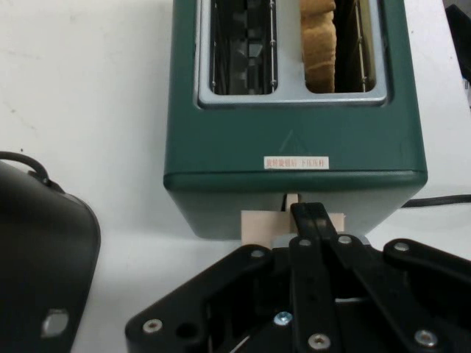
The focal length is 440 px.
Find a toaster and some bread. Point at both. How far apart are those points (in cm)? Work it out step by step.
Toaster: pixel (295, 140), depth ~ 21.2 cm
Bread: pixel (317, 44), depth ~ 21.8 cm
Offset across the image ~ 4.8 cm
Depth offset = 21.8 - 21.2 = 0.6 cm
Total distance = sqrt(offset across the image**2 + depth offset**2) = sqrt(4.8**2 + 0.6**2) = 4.8 cm
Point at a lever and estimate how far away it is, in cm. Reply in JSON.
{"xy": [257, 224], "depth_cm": 21.4}
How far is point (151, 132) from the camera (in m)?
0.393
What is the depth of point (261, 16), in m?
0.340
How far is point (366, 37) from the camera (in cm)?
23.9
